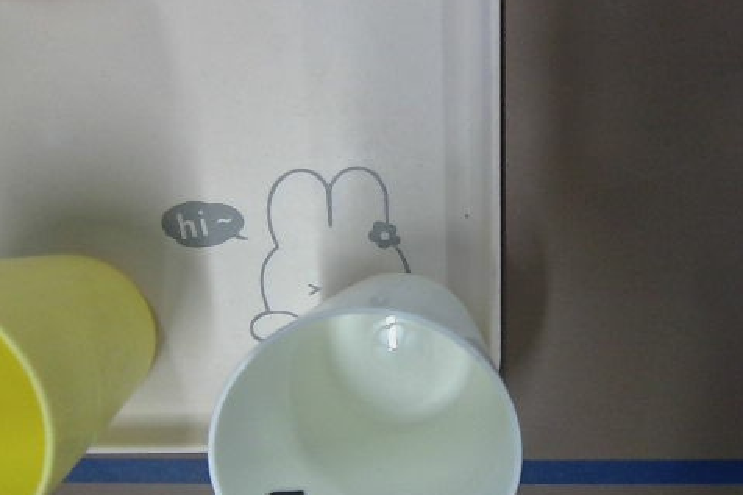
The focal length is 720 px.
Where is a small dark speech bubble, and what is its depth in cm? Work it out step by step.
Pixel: (197, 224)
Edges: (163, 224), (242, 224)
Span in the image = 242 − 163 = 79 px
Actual span ≈ 2.8 cm
Distance from the camera = focal length × actual span ÷ span in the image = 720 × 2.8 ÷ 79 = 25.5 cm
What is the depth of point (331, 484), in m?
0.219
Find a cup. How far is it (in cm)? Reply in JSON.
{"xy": [373, 408], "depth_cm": 26.6}
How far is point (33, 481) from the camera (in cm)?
20.6
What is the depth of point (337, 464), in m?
0.230
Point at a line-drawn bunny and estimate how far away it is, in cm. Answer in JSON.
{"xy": [333, 231], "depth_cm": 25.3}
